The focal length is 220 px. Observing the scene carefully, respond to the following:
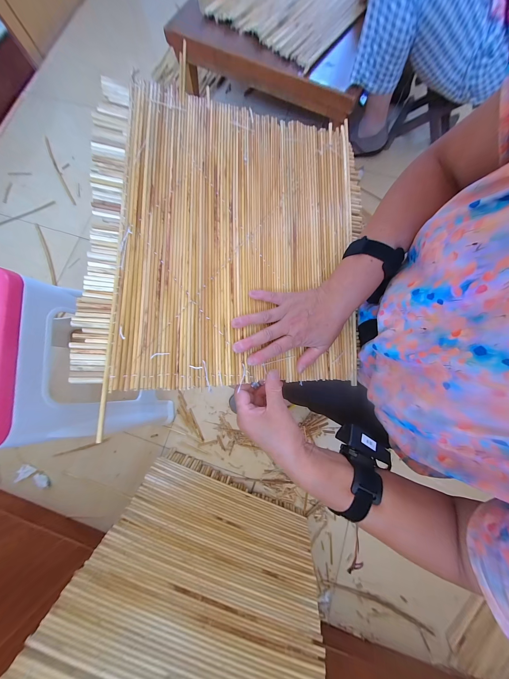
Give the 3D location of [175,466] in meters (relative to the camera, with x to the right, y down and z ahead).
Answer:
(-0.221, 0.357, 0.621)

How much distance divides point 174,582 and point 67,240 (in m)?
1.076

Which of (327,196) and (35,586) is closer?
(327,196)

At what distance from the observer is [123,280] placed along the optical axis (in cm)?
26.8

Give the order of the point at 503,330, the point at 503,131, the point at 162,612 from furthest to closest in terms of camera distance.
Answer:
the point at 162,612, the point at 503,131, the point at 503,330

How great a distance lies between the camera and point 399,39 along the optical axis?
53.7 centimetres

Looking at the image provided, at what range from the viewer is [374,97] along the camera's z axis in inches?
26.52

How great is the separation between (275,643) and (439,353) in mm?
553

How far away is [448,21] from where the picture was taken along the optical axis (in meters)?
0.537

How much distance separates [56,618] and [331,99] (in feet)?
4.290

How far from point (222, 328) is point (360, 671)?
78.2 cm

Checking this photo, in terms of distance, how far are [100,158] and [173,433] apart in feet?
2.190

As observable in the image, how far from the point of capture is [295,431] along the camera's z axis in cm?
27.3

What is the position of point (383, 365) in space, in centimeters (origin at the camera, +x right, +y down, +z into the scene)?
(17.3, 3.5, 29.7)

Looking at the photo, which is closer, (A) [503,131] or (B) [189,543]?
(A) [503,131]

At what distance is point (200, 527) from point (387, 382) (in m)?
0.532

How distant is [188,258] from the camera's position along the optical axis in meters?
0.298

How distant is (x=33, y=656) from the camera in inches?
12.27

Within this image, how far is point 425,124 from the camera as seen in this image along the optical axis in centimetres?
81.7

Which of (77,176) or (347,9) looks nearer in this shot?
(347,9)

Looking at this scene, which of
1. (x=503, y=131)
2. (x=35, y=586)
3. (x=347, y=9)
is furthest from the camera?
(x=347, y=9)

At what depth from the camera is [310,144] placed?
0.375 m

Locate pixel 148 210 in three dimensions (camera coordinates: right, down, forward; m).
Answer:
(-0.139, -0.169, 0.291)
